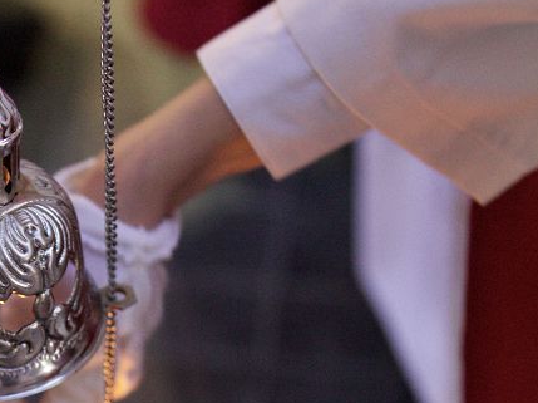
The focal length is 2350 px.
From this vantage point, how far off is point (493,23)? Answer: I'd say 110.3 centimetres.
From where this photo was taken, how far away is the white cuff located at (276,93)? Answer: 113.7 centimetres, roughly.
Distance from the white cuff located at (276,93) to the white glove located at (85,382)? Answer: Around 17.8 centimetres, point to point.
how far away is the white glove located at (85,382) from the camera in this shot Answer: I'd estimate 107.8 centimetres.
